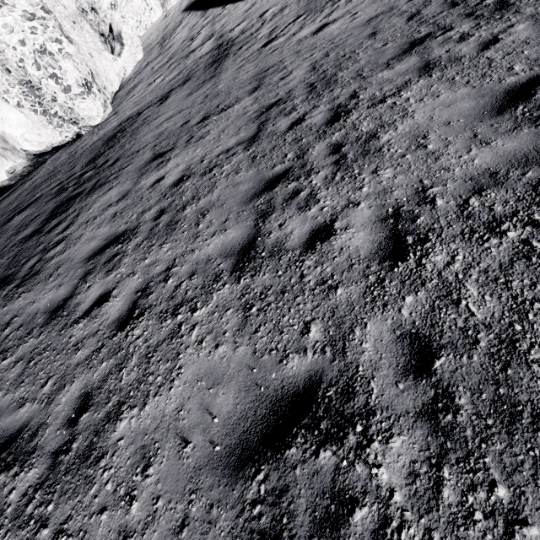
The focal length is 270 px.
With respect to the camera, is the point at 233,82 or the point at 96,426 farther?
the point at 233,82

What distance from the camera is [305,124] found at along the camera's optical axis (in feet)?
20.9

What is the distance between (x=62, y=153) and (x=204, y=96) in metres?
12.8

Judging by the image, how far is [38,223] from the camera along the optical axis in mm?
9859

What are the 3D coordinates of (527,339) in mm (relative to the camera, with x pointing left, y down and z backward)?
(-2113, 571, -2213)

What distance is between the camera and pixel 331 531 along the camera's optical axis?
195 cm

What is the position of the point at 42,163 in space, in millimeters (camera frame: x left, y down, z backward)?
(17423, -8178, -20688)

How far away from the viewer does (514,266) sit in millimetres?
2611

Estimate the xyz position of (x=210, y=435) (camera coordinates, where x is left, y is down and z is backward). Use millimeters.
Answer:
(592, 1650, -2688)

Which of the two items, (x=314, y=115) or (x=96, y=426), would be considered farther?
(x=314, y=115)

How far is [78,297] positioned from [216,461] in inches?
177

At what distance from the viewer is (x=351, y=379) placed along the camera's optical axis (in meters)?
2.53

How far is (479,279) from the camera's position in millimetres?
2654

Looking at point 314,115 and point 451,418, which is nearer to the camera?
point 451,418

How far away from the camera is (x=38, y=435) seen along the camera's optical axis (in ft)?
11.6

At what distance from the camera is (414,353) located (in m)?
2.46

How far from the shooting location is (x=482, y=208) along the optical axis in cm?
314

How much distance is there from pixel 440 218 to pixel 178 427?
151 inches

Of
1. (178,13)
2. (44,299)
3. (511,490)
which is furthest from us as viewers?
(178,13)

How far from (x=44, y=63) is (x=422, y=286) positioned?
22.8 meters

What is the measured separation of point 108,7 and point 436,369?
42672 millimetres

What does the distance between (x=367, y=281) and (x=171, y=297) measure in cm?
292

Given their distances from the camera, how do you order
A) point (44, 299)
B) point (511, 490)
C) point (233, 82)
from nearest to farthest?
1. point (511, 490)
2. point (44, 299)
3. point (233, 82)
